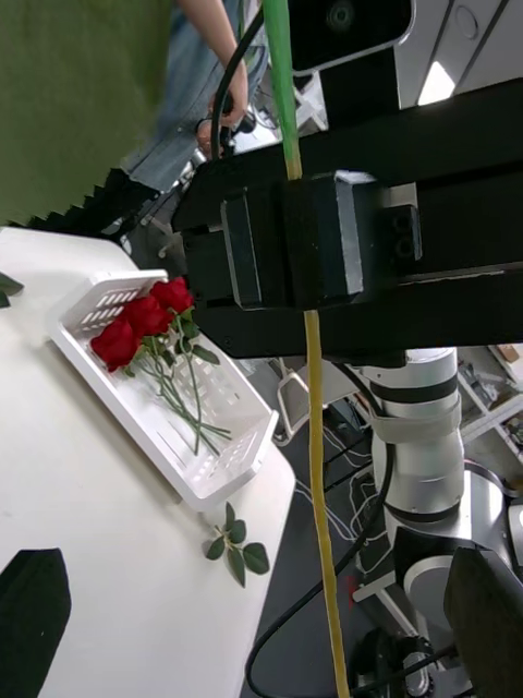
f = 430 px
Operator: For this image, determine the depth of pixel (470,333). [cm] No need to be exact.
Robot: 13 cm, roughly.
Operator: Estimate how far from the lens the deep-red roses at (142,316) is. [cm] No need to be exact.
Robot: 70 cm.
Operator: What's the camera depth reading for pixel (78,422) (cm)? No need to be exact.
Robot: 57 cm, roughly.
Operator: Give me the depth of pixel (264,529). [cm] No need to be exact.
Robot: The depth is 77 cm.
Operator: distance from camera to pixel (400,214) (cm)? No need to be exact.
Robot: Looks like 12 cm.
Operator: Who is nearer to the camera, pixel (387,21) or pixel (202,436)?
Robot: I'd say pixel (387,21).
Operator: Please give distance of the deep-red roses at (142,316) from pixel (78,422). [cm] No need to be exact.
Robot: Around 21 cm, point to point.
